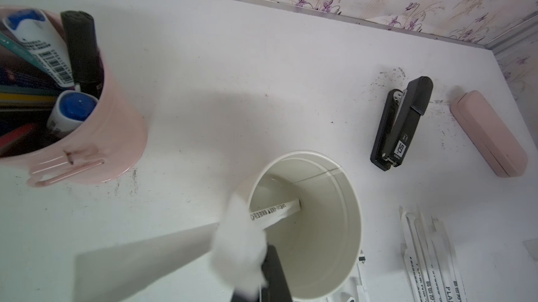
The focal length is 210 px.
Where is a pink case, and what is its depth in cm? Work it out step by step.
Location: (488, 137)
Opposite edges: (475, 147), (505, 125)
Span in pixels = √((505 - 475)² + (147 - 125)²) = 37 px
Physical span ≈ 6.9 cm
Distance from the camera = focal length · physical span / span in pixels = 210 · 6.9 / 37 = 39.2 cm
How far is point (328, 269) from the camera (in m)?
0.162
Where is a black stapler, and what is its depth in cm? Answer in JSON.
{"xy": [400, 122], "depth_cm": 31.2}
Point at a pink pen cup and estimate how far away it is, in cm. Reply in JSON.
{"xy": [114, 131], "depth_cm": 15.9}
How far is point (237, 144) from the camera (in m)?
0.268
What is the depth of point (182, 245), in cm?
21.9
